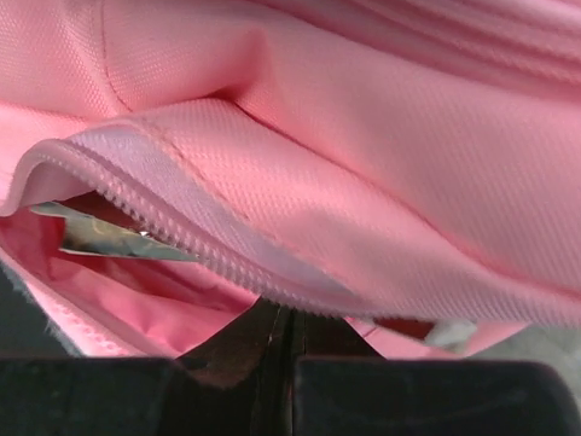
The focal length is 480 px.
1. How far away does the spot at [186, 411] sit from the point where this was shot?
0.040 meters
2. How far away does the spot at [9, 319] sit from the point where this was shot?
0.272 meters
3. How far away does the spot at [323, 320] sit from the point where this was shot?
0.097 meters
4. How far away does the spot at [11, 317] sit from the point where this was shot?
0.272 meters
5. How far away does the spot at [513, 346] sit from the point where this was shot?
0.231 meters
